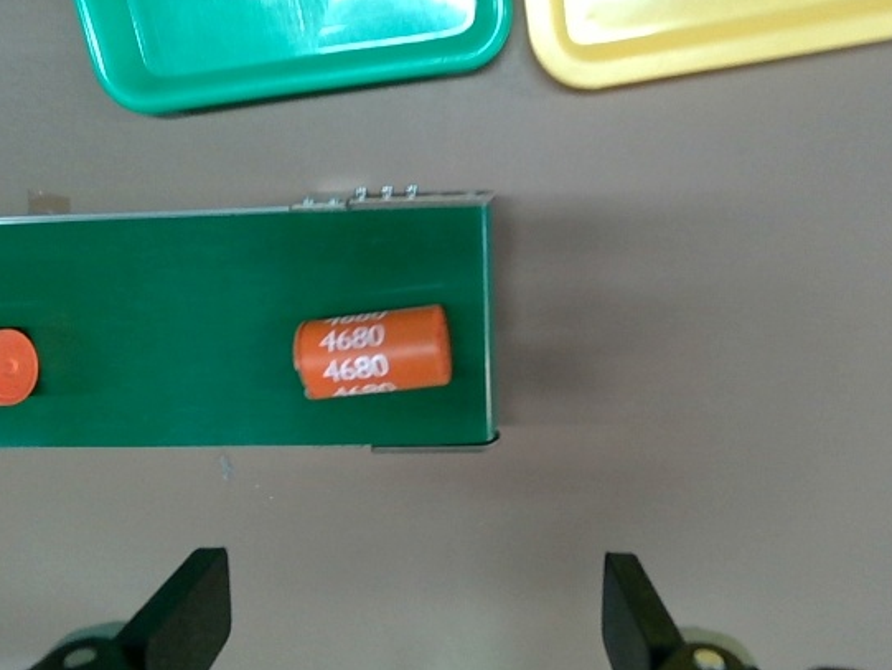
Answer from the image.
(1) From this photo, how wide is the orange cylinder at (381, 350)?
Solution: It measures about 4.4 cm.
